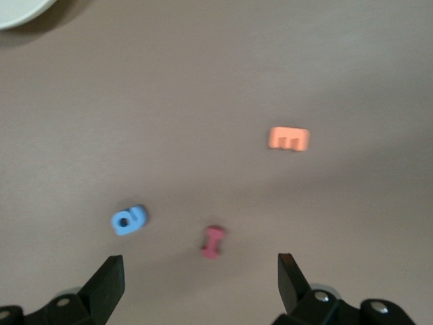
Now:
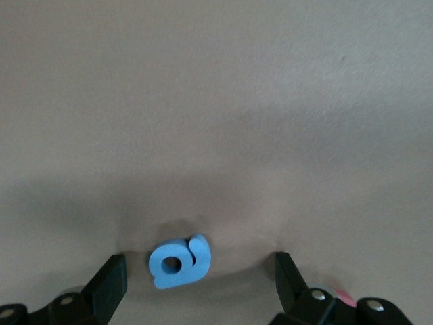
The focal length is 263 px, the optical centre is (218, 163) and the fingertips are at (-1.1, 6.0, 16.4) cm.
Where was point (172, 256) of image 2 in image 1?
[124, 217]
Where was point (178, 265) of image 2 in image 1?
[127, 222]
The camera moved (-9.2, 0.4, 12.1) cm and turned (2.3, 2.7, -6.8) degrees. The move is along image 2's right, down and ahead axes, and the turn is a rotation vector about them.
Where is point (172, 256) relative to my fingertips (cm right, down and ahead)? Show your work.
In image 1: (124, 217)
Lens distortion: small
Corrected for the turn = (124, 217) rotated by (-2.3, -2.7, 6.8) degrees = (102, 217)
Shift in x = 102 − 172 = -70 px
Pixels from centre = 102 − 218 = -116 px
Depth = (focal length × move right − pixels from centre × move ahead) ÷ shift = (263 × (-9.2) − (-116) × 12.1) ÷ (-70) = (-2419.6 − (-1403.6)) ÷ (-70) = -1016 ÷ (-70) = 14.5 cm
Right of the camera = (x − centre x) × depth ÷ focal length = (172 − 218) × 14.5 ÷ 263 = -2.5 cm
Down from the camera = (y − centre y) × depth ÷ focal length = (256 − 163) × 14.5 ÷ 263 = 5.1 cm
From the fingertips = (right, down, depth) − fingertips = (-2.5, 5.1, 14.5) − (-1.1, 6.0, 16.4) = (-1.4, -0.9, -1.9) cm
Between the fingers? maybe
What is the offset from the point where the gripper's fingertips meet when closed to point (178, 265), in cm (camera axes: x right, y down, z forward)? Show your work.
In image 1: (127, 222)
Lens distortion: small
Corrected for the turn = (127, 222) rotated by (-2.3, -2.7, 6.8) degrees = (105, 222)
Shift in x = 105 − 178 = -73 px
Pixels from centre = 105 − 218 = -113 px
Depth = (focal length × move right − pixels from centre × move ahead) ÷ shift = (263 × (-9.2) − (-113) × 12.1) ÷ (-73) = (-2419.6 − (-1367.3)) ÷ (-73) = -1052.3 ÷ (-73) = 14.4 cm
Right of the camera = (x − centre x) × depth ÷ focal length = (178 − 218) × 14.4 ÷ 263 = -2.2 cm
Down from the camera = (y − centre y) × depth ÷ focal length = (265 − 163) × 14.4 ÷ 263 = 5.6 cm
From the fingertips = (right, down, depth) − fingertips = (-2.2, 5.6, 14.4) − (-1.1, 6.0, 16.4) = (-1.1, -0.4, -2.0) cm
Between the fingers? yes
